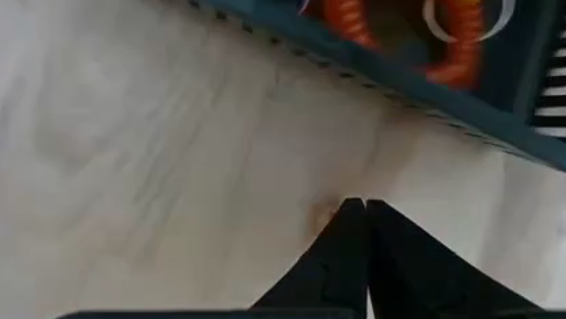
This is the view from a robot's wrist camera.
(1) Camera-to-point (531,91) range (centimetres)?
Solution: 13.9
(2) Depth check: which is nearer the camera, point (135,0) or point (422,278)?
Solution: point (422,278)
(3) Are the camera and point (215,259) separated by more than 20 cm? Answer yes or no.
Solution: no
